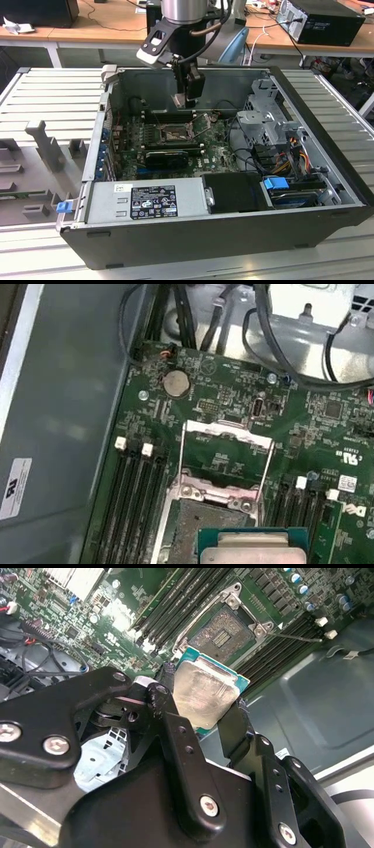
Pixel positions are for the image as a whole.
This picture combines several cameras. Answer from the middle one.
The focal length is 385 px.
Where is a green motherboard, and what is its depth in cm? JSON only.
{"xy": [361, 440], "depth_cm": 29.5}
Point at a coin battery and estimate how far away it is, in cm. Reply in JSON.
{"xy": [177, 381], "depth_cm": 29.4}
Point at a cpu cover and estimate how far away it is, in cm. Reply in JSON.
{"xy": [212, 492], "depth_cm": 28.5}
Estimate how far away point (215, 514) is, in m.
0.289
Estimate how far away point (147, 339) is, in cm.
31.6
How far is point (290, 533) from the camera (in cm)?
16.7
